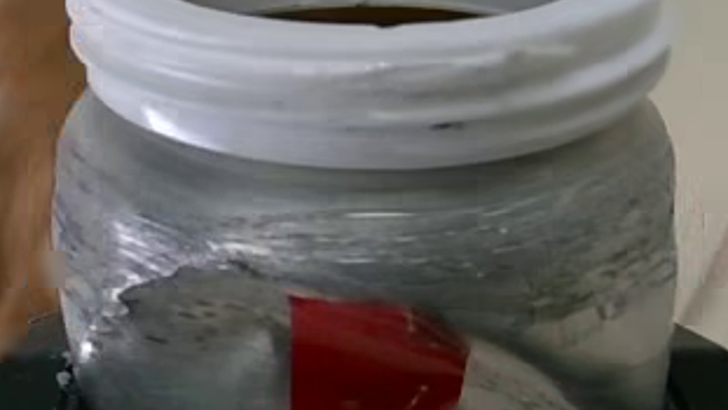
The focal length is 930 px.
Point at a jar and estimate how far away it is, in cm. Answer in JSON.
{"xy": [366, 392], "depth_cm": 6.0}
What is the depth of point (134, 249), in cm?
6.3
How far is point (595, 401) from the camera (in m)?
0.064
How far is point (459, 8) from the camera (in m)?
0.074
